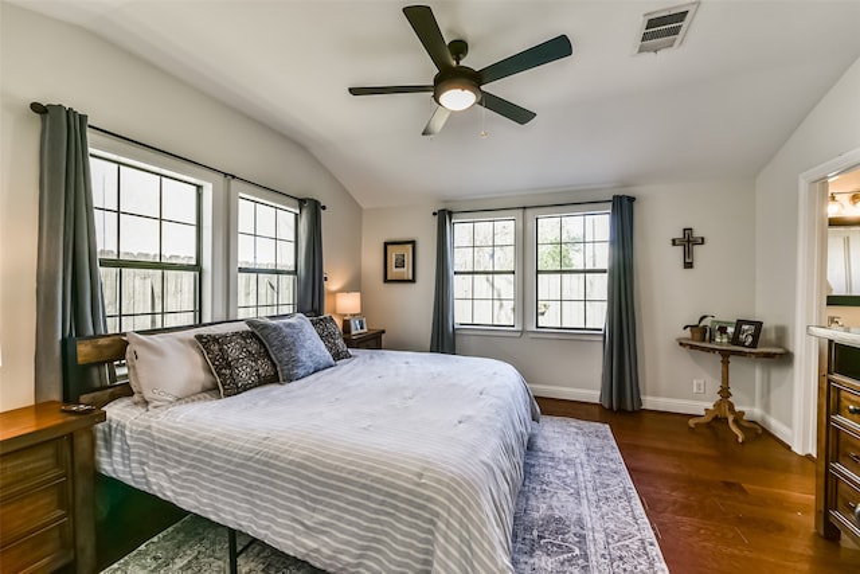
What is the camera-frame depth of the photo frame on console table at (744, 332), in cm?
316.8
